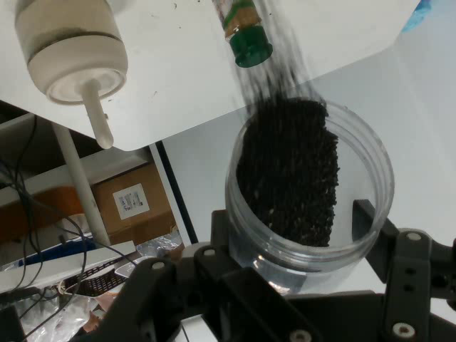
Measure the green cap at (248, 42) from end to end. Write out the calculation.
Real span: about 3.4 cm
Edge pixels: (242, 29), (258, 63)
Apparent span = sqrt((258 - 242)^2 + (63 - 29)^2) = 38 px
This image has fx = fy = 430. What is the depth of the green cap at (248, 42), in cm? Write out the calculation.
Depth = focal length * real span / apparent span = 430 * 3.4 / 38 = 38.5 cm
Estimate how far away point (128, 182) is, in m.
1.457
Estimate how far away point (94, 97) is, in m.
0.371
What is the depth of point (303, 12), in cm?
57.8
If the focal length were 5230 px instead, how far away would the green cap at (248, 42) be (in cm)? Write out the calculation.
Depth = focal length * real span / apparent span = 5230 * 3.4 / 38 = 467.9 cm
